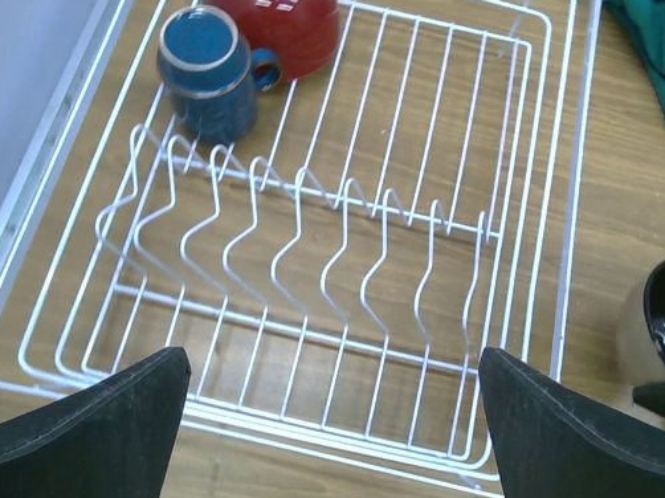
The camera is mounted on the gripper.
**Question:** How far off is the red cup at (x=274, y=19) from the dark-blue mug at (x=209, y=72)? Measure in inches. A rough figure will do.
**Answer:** 3in

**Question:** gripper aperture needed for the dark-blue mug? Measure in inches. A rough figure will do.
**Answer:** 3in

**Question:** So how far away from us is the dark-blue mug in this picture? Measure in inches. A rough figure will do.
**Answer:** 13in

